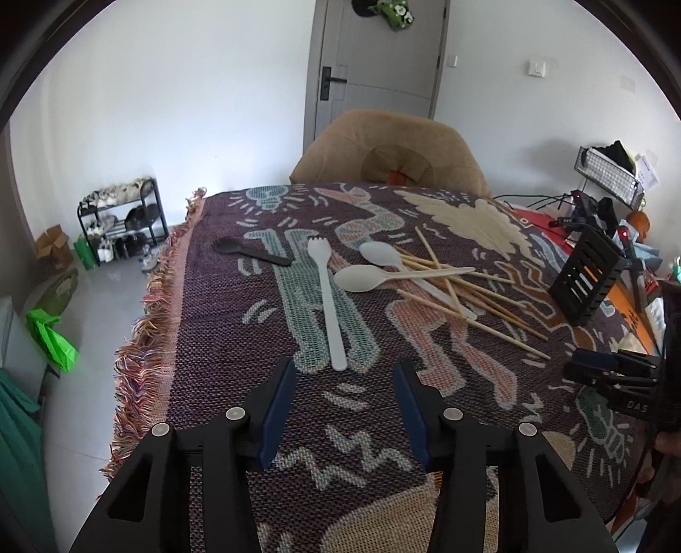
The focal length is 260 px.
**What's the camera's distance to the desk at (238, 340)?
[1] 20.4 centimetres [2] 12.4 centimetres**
1

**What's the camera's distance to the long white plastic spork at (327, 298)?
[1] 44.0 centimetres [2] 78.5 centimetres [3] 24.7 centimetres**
3

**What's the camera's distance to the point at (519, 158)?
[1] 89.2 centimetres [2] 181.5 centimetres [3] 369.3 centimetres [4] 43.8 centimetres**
1

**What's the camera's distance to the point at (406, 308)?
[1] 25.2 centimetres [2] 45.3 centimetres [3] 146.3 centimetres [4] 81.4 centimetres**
1

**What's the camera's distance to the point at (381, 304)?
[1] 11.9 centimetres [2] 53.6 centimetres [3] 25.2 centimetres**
3

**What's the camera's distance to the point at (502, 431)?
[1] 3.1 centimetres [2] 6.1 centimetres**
2

